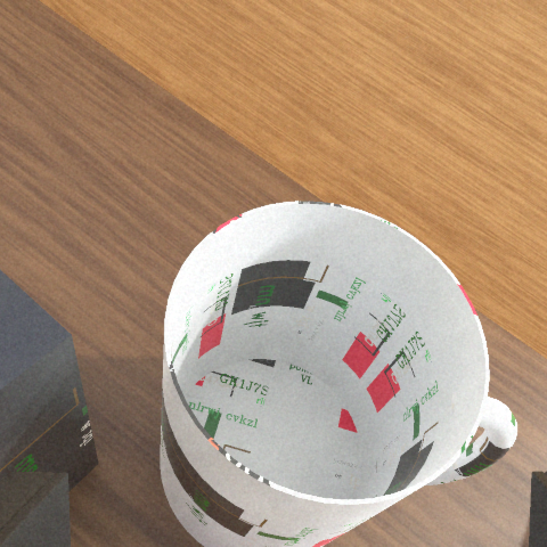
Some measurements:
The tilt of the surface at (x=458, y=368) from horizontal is 89 deg.
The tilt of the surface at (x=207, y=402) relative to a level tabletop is 0 deg.
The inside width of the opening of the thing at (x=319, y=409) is 9.1 cm.
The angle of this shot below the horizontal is 55 deg.
